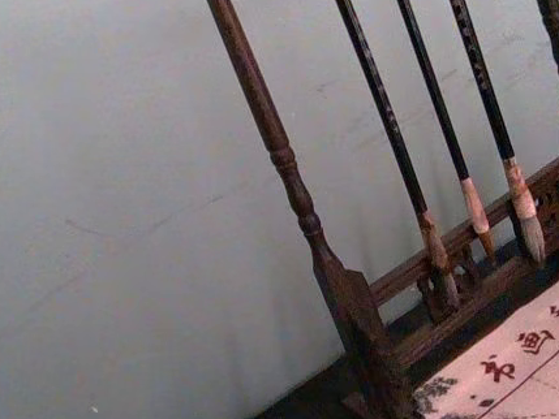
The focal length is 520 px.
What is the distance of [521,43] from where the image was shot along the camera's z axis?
1.471ft

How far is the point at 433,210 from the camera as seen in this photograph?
0.451 meters

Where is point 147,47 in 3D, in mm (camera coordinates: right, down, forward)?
(-87, -107, 331)

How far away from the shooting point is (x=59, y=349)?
354mm

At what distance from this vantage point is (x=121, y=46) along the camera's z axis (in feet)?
1.066

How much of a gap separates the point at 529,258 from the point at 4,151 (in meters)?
0.325

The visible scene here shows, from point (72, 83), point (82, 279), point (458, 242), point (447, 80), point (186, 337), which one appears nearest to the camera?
point (458, 242)

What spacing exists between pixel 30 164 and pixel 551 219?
0.332 meters

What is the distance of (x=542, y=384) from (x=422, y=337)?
0.061 m

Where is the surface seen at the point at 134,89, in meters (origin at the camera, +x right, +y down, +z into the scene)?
(-0.096, -0.080, 0.334)

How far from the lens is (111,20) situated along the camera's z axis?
1.047ft

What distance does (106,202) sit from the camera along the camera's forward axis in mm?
343

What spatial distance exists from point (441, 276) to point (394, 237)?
15.8 centimetres

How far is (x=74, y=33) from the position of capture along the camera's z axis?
314mm

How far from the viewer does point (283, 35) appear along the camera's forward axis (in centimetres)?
36.5

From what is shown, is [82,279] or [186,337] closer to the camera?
[82,279]

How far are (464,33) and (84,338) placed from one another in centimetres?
31.1

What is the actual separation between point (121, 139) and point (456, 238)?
0.219 m

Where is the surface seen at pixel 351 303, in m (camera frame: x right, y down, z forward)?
(0.032, 0.043, 0.235)

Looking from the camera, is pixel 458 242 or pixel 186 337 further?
pixel 186 337

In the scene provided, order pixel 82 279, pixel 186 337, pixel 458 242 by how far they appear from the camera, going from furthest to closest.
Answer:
pixel 186 337 > pixel 82 279 > pixel 458 242

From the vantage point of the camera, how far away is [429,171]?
0.441 meters
